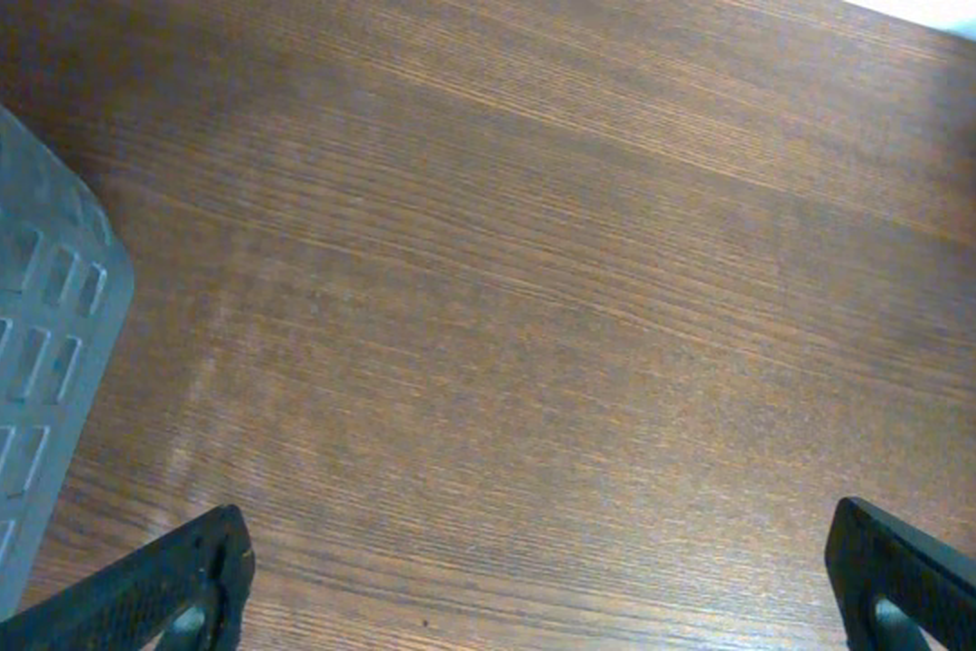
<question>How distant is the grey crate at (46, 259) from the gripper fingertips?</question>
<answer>22.5 centimetres from the fingertips.</answer>
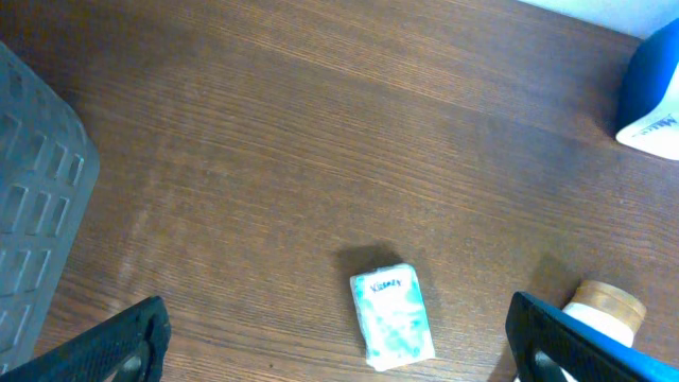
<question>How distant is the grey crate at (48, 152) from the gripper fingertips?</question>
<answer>22.5 centimetres from the fingertips.</answer>
